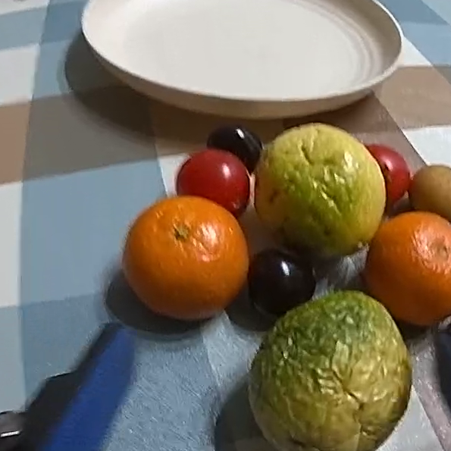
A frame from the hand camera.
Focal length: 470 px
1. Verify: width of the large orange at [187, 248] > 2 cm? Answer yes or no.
Yes
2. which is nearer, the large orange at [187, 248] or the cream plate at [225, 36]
The large orange is nearer the lens.
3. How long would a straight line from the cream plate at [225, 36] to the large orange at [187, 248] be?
Roughly 191 mm in a straight line.
